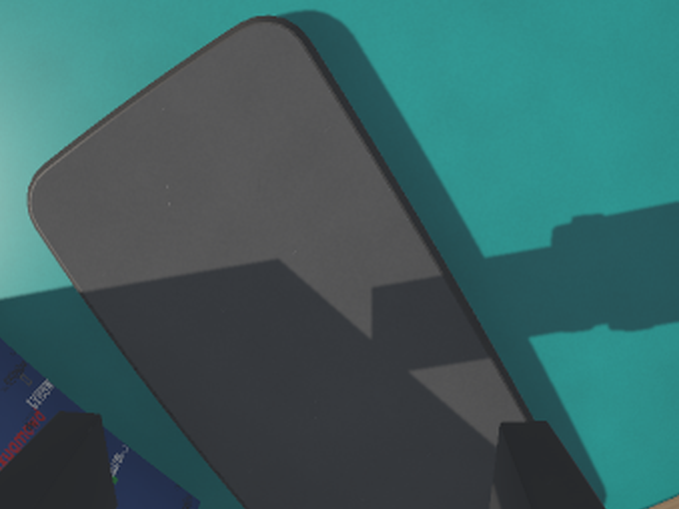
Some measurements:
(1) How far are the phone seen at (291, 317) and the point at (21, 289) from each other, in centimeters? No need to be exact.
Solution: about 7 cm
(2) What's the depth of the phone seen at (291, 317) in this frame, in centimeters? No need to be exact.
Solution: about 14 cm
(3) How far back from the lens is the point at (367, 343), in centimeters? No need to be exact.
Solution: about 14 cm
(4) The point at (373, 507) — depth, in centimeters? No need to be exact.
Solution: about 16 cm
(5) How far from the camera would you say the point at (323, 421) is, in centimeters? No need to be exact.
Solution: about 15 cm
